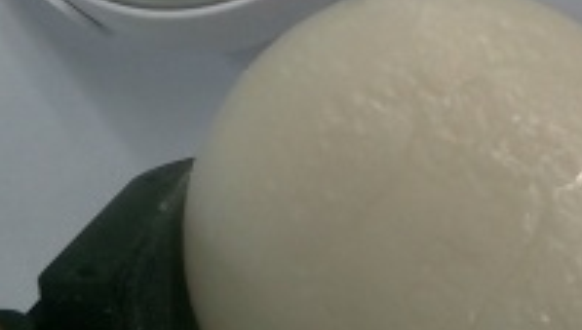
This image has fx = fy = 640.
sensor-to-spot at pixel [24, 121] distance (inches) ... 7.2
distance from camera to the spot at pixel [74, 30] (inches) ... 7.3
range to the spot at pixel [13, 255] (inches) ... 6.8
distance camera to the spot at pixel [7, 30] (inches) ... 7.5
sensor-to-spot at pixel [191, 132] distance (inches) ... 6.7
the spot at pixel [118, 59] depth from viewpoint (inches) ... 7.1
